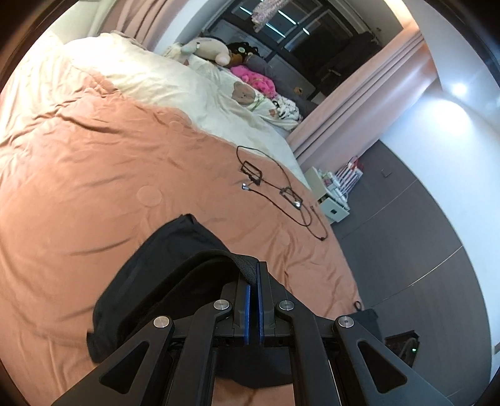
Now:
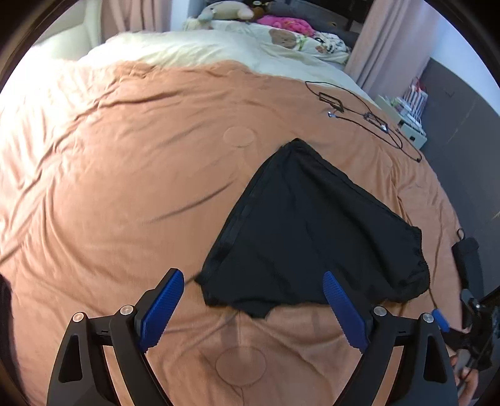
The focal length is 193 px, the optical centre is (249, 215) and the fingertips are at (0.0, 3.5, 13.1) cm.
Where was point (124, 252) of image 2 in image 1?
[42, 273]
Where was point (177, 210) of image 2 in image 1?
[85, 251]
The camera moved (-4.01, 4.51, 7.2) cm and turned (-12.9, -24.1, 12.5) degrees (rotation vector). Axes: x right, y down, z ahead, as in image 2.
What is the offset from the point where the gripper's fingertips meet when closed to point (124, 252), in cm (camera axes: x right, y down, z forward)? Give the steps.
Match in image 1: (42, 273)
Lens distortion: too large to triangulate
Estimated depth ≈ 19.5 cm
Right of the camera ≈ -15.2 cm
Down from the camera ≈ 4.5 cm
Offset = (right, down, depth) - fingertips = (-15.2, 4.5, 19.5) - (0.0, 3.5, 13.1) = (-15.2, 1.0, 6.4) cm
Between the fingers? no
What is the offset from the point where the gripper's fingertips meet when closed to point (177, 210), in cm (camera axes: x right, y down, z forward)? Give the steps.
Match in image 1: (85, 251)
Lens distortion: too large to triangulate
Estimated depth ≈ 23.9 cm
Right of the camera ≈ -9.5 cm
Down from the camera ≈ -0.7 cm
Offset = (right, down, depth) - fingertips = (-9.5, -0.7, 23.9) - (0.0, 3.5, 13.1) = (-9.5, -4.2, 10.8) cm
Between the fingers? no
